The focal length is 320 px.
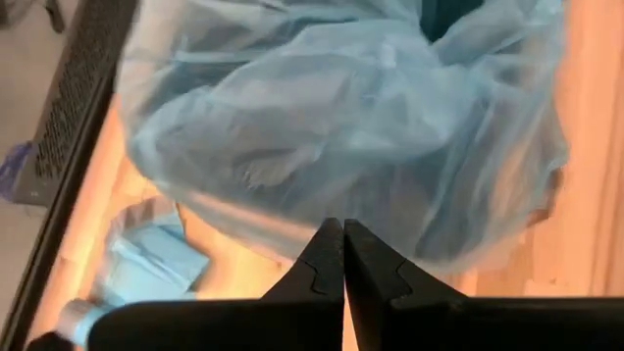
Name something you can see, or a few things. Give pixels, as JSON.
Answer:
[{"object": "pale blue liner", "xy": [333, 127]}]

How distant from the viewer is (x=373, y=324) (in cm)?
6.7

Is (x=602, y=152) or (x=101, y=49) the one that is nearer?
(x=602, y=152)

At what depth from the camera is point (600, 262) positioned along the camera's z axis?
317 mm

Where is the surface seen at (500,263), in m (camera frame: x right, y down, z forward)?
(0.202, 0.094, 0.334)

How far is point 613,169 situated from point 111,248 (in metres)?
0.590

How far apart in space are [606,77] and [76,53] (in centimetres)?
104.6

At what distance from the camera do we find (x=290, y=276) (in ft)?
0.215

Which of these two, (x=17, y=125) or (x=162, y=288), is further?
(x=17, y=125)

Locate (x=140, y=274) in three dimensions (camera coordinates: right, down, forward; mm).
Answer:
(-207, 119, 382)

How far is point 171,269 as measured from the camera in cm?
37.7

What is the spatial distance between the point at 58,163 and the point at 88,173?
365mm

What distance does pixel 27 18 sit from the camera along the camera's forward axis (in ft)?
5.663

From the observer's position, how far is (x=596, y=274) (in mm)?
315

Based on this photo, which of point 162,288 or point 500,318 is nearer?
point 500,318

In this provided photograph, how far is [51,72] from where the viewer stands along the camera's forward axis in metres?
1.601

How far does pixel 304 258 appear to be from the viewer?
0.074 meters

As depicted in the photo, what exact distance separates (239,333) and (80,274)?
513 millimetres
